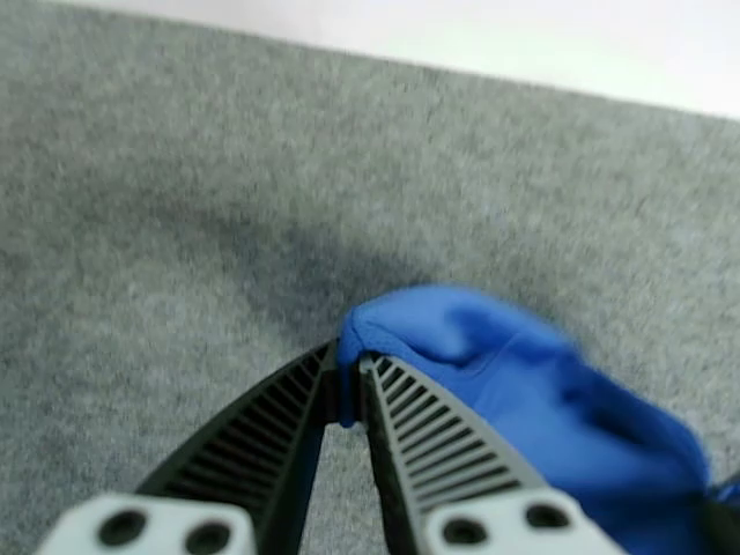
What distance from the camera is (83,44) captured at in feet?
1.169

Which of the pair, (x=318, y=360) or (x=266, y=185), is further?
(x=266, y=185)

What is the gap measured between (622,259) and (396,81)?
19.3 centimetres

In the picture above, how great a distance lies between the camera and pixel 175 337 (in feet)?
1.044

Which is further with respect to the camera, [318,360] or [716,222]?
[716,222]

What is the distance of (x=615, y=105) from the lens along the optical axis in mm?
373

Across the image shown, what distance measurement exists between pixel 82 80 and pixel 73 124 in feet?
0.107

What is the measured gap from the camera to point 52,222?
327 mm

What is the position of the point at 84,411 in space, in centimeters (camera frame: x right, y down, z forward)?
(-15.8, 8.0, 30.3)

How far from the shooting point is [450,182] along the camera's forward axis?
355 millimetres

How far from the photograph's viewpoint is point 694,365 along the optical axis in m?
0.333

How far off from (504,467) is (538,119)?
327mm

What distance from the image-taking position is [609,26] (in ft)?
1.137

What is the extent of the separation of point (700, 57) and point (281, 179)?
0.296 m

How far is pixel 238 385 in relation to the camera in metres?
0.313

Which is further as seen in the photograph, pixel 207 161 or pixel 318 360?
pixel 207 161

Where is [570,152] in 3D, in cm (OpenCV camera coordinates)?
(14.4, -8.2, 36.1)

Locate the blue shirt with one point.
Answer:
(544, 394)
